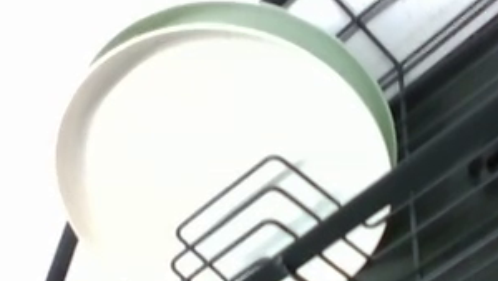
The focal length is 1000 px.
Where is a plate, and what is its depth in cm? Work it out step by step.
Pixel: (224, 123)
Edges: (76, 234), (336, 41)
Apparent span = √((336 - 76)² + (234 - 41)²) = 324 px
Physical span ≈ 19.4 cm
Depth = focal length · physical span / apparent span = 1000 · 19.4 / 324 = 59.9 cm
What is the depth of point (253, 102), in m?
0.564
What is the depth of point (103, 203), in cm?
60.4
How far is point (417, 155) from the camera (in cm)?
38.4
